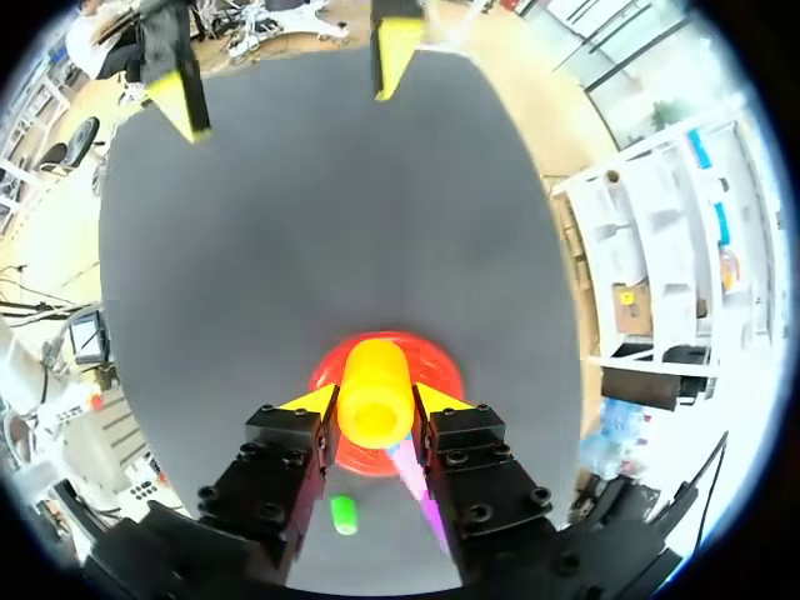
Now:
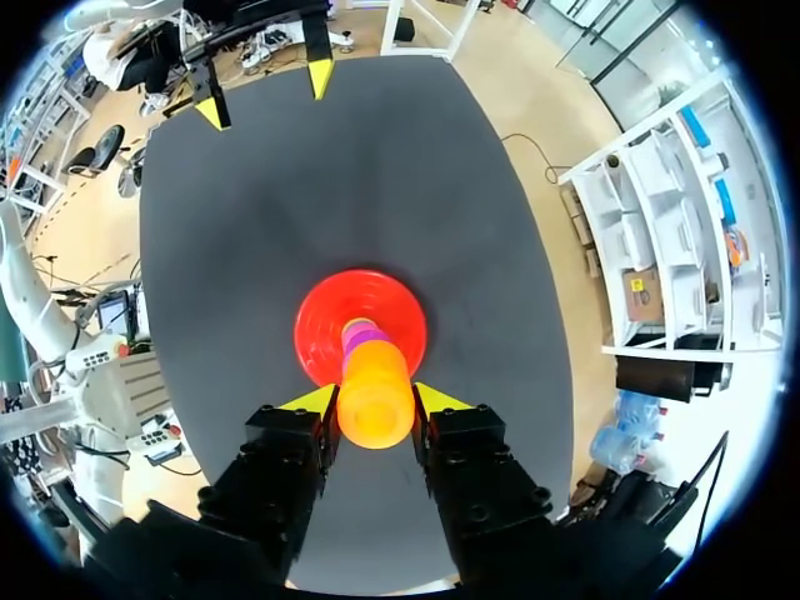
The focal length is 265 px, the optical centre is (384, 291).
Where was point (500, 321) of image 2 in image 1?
[530, 374]
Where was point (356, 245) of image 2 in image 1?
[380, 299]
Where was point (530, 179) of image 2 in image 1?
hidden
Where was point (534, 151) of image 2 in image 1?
hidden
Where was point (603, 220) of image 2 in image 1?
[597, 233]
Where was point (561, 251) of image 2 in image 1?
hidden
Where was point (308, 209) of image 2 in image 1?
[314, 247]
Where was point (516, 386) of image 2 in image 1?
[537, 434]
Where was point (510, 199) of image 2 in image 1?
[545, 235]
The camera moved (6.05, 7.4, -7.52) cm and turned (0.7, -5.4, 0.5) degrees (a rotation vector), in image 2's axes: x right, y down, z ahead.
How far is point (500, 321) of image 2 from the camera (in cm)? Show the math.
In image 1: (530, 374)
Lens distortion: too large to triangulate
Estimated depth ≈ 37.5 cm
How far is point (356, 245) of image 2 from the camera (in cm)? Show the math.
In image 1: (380, 299)
Lens distortion: small
Corrected for the turn = (380, 299) rotated by (-0.7, 5.4, -0.5) degrees = (405, 302)
Shift in y = 302 - 245 = 57 px
Pixels from centre = 302 - 291 = 11 px
Depth = (focal length * move down - pixels from centre * move ahead) / shift = (265 * 7.4 - 11 * (-7.52)) / 57 = (1961 - (-82.72)) / 57 = 2043.72 / 57 = 35.9 cm
